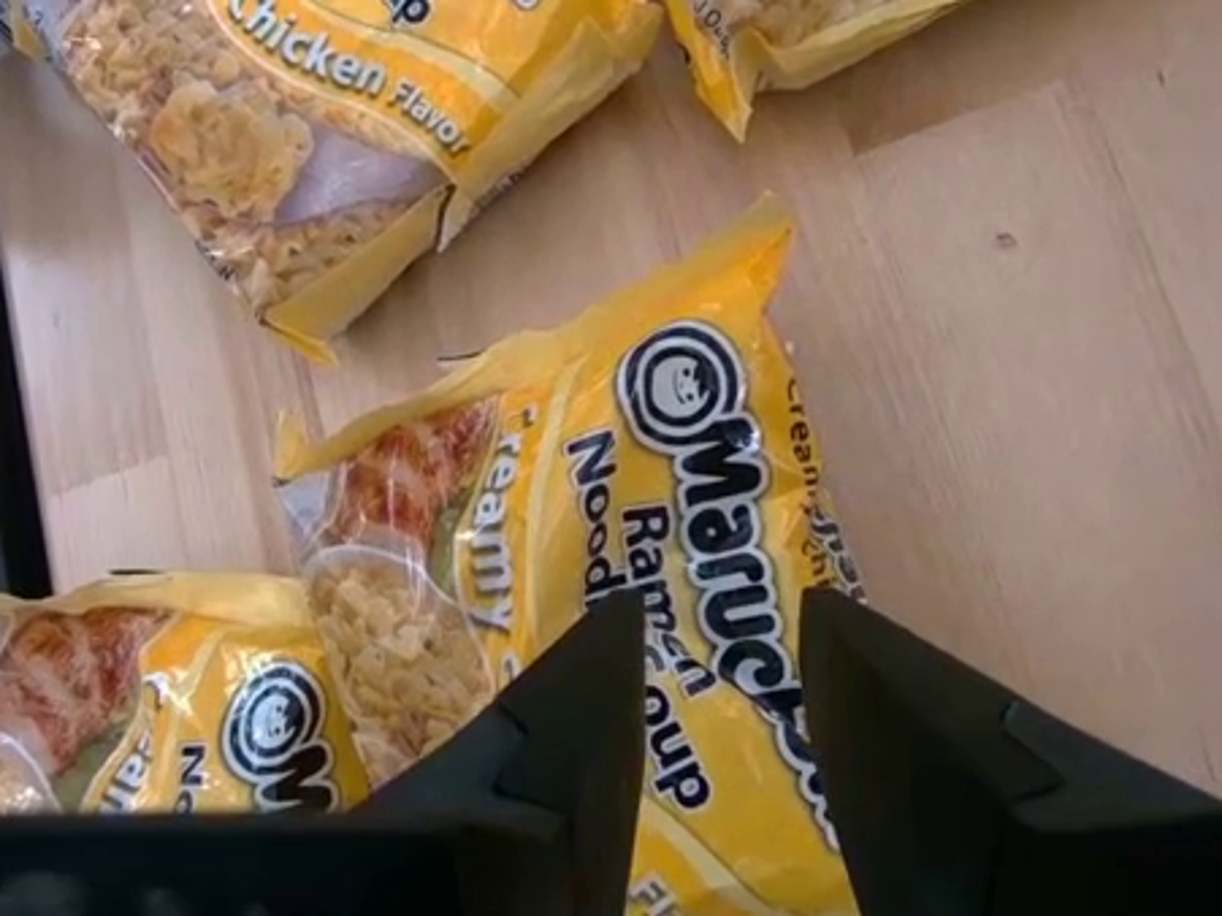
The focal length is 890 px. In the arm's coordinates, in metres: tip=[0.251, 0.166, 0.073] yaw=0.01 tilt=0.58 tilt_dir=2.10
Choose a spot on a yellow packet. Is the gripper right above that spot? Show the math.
Yellow packet: pixel (651, 554)
Where the gripper would land: (789, 631)
Offset right in the picture ≈ -0.022 m
Offset up in the picture ≈ 0.013 m
Picture right, in the arm's axes = (cos(yaw), sin(yaw)) = (cos(0.01), sin(0.01)) = (1.000, 0.010)
Picture up, in the arm's axes = (-sin(yaw), cos(yaw)) = (-0.010, 1.000)
Move = offset right × picture right + offset up × picture up = -0.022 × (1.000, 0.010) + 0.013 × (-0.010, 1.000) = (-0.022, 0.013) m
Goal = tip + move = (0.251, 0.166) + (-0.022, 0.013) = (0.229, 0.179) m
Length of the move = √((-0.022)² + 0.013²) = 0.026 m
Lined up (within 0.02 m)? 0.026 ≥ 0.02, so no
